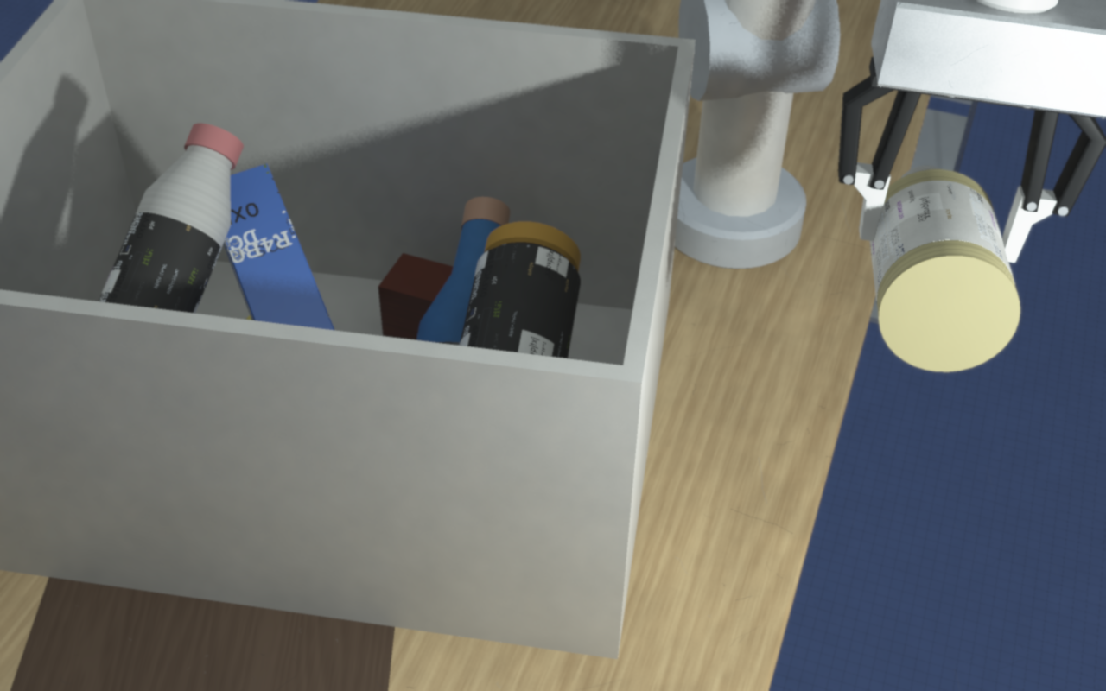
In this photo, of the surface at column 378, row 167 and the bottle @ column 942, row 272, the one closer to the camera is the bottle @ column 942, row 272.
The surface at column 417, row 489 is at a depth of 679 mm.
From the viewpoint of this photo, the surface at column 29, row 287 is 833 mm away.
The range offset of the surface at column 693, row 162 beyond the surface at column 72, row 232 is 160 mm.
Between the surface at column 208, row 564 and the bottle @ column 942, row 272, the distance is 427 mm.
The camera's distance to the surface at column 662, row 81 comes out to 830 mm.
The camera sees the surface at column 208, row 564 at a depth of 753 mm.
